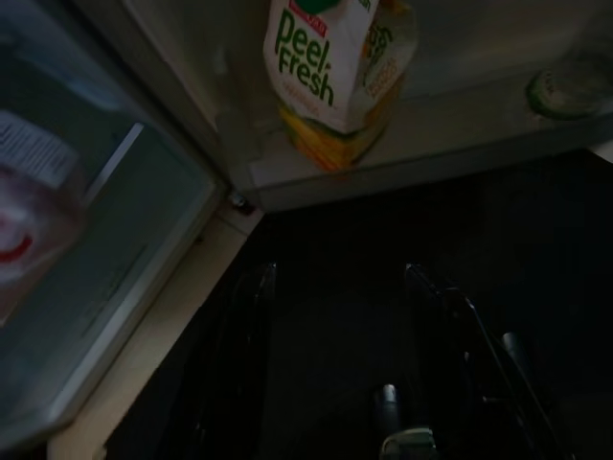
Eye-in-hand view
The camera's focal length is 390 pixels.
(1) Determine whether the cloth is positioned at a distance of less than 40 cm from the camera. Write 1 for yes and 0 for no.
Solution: no cloth visible
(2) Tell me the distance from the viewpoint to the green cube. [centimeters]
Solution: green cube not visible
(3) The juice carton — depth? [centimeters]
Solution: 20.3
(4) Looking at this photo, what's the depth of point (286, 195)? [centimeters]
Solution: 36.5
